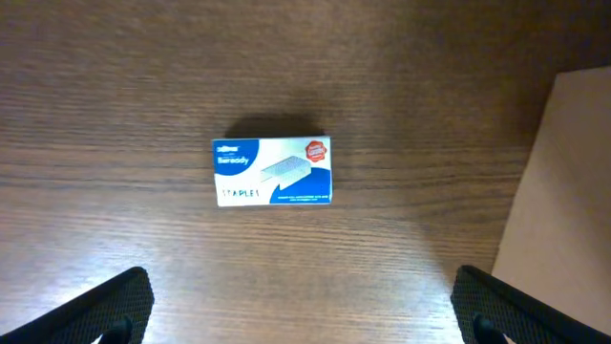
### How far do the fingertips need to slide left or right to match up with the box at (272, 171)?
1.4 centimetres left, approximately.

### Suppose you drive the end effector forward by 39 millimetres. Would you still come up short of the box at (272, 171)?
yes

